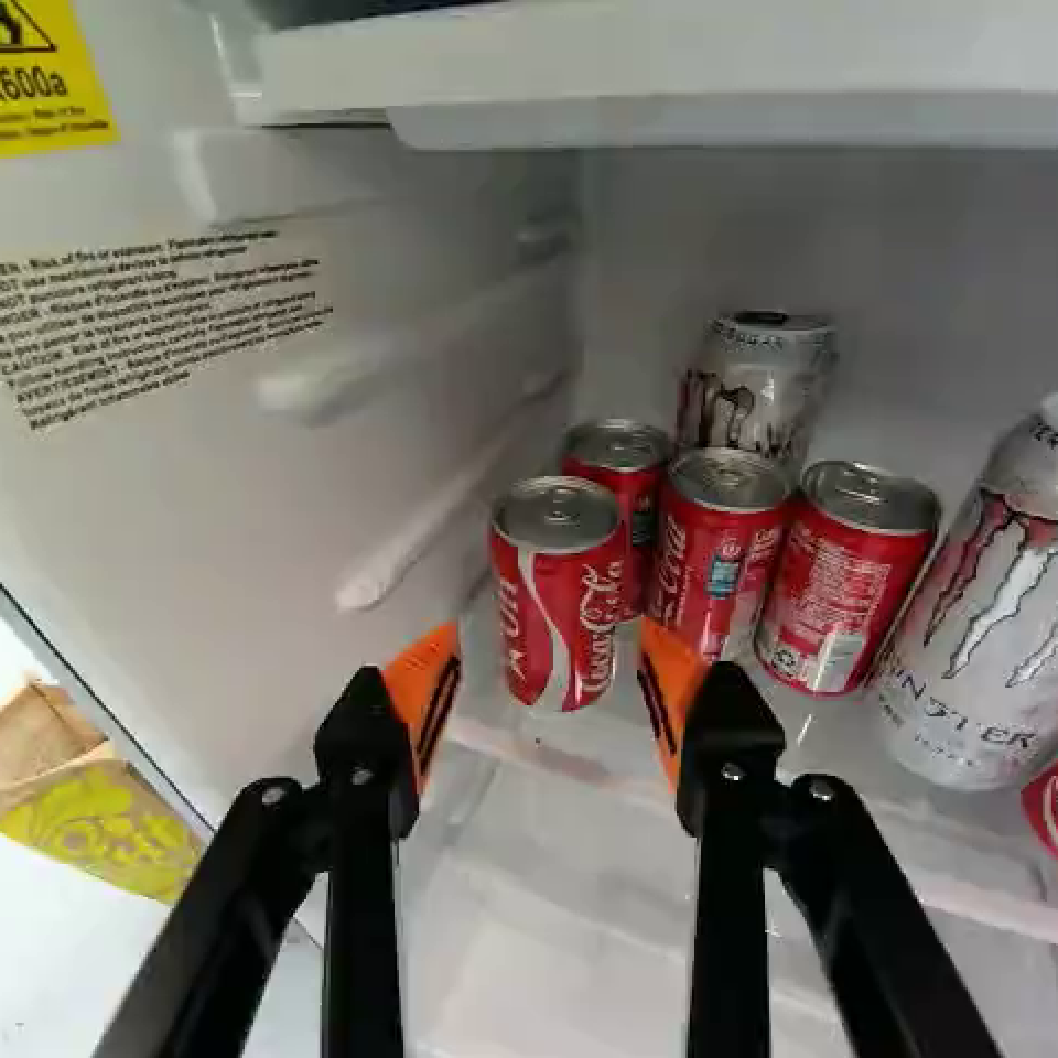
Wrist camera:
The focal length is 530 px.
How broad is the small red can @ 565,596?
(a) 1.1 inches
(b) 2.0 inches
(b) 2.0 inches
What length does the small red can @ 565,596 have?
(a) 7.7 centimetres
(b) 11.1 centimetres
(b) 11.1 centimetres
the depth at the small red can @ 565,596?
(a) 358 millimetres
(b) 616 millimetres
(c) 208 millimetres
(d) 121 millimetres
(c) 208 millimetres
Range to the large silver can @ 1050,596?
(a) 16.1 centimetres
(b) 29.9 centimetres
(a) 16.1 centimetres
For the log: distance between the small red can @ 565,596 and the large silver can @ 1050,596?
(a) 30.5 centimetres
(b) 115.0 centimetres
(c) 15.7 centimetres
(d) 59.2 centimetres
(c) 15.7 centimetres
